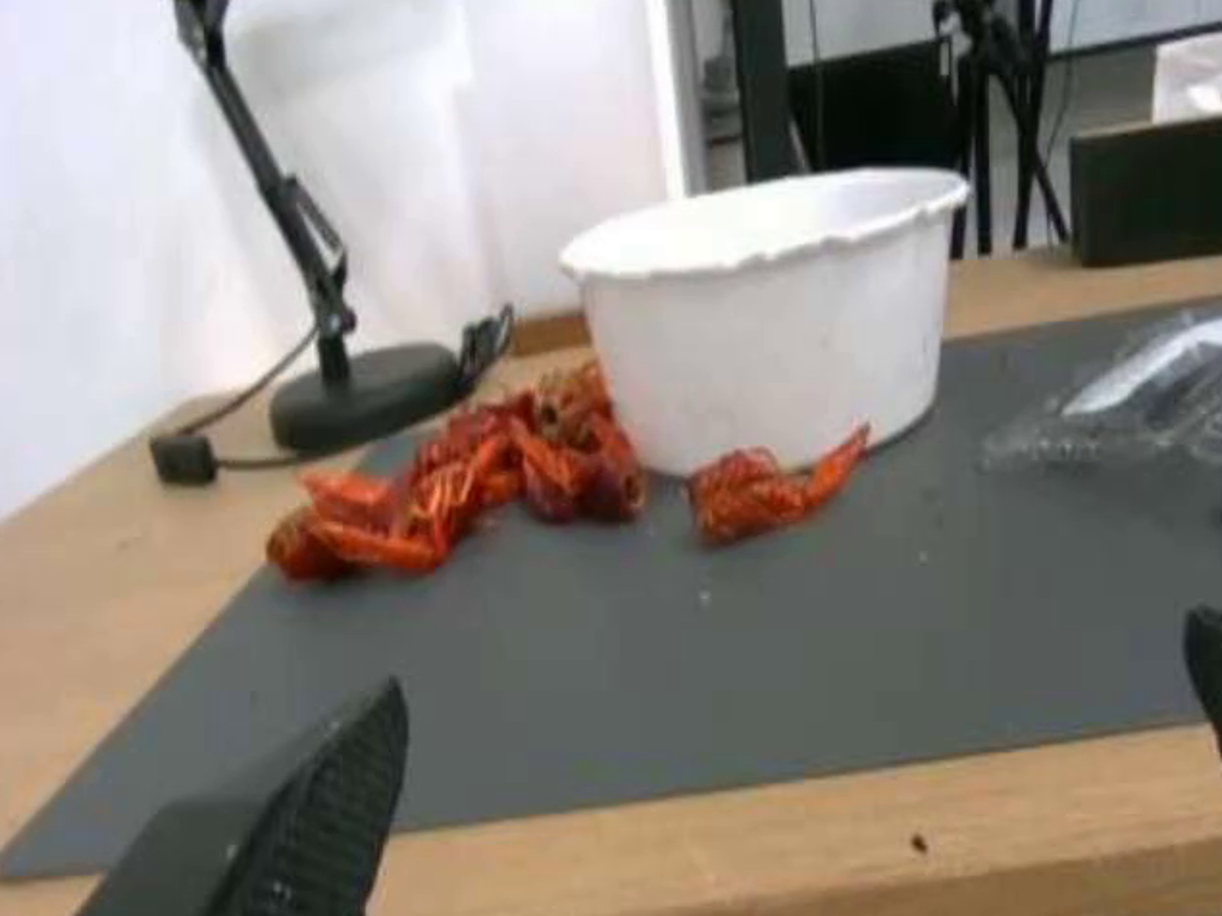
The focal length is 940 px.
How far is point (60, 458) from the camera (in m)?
0.920
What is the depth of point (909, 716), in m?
0.301
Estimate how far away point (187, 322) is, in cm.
87.4
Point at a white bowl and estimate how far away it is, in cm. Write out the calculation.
Location: (766, 316)
Edges: (602, 360), (944, 292)
Apparent size = √((944 - 602)² + (360 - 292)²) = 349 px
Physical size ≈ 17.9 cm
Distance from the camera = focal length × physical size / apparent size = 940 × 17.9 / 349 = 48.2 cm
